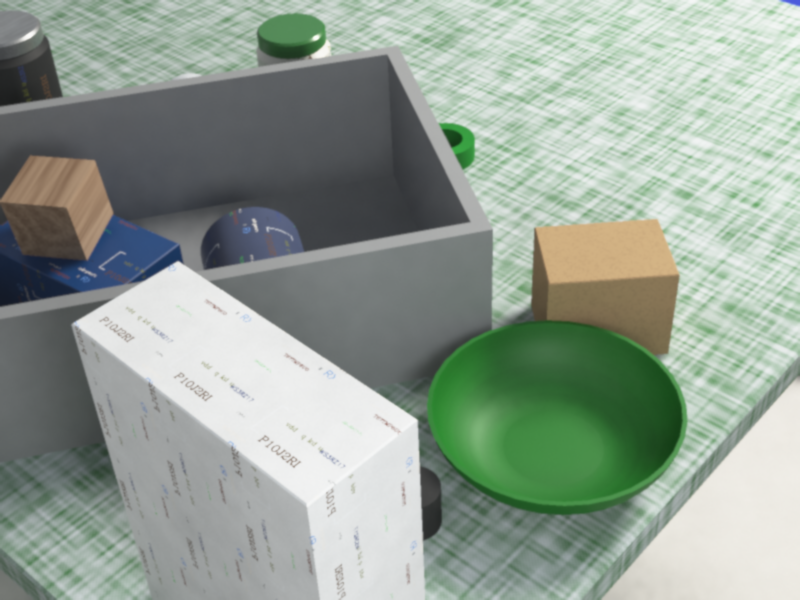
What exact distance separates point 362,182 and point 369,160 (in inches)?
0.83

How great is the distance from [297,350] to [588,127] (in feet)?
2.023

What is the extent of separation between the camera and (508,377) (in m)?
0.806

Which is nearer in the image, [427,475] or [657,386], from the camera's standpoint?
[427,475]

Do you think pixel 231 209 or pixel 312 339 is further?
pixel 231 209

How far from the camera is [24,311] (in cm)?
71.6

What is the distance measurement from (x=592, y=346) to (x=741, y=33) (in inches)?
21.27

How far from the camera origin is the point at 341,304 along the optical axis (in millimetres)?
769

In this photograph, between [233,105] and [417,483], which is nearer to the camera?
[417,483]

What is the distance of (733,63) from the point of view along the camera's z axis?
114.9 centimetres

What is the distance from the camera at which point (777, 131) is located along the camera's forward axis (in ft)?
3.457

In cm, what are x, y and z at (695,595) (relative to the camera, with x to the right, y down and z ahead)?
(37.9, 37.9, 150.7)

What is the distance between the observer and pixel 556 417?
79.0 cm

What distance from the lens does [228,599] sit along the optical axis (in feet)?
1.908

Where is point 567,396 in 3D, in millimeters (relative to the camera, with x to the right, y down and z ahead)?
(114, 66, 802)

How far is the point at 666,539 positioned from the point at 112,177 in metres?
0.957

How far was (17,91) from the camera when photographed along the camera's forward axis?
3.252ft
